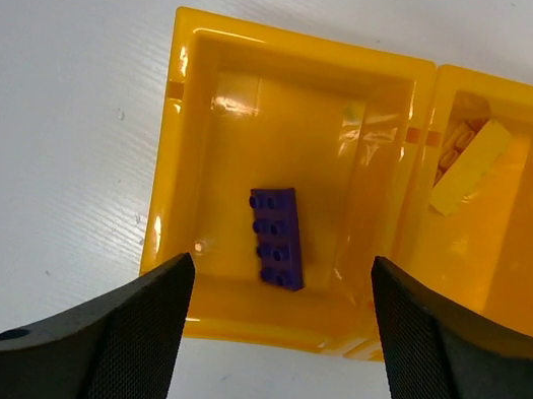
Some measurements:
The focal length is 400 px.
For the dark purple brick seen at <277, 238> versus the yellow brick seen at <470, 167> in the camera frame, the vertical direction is down.
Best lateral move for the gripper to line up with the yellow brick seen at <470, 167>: right.
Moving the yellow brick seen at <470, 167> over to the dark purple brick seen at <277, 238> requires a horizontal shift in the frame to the left.
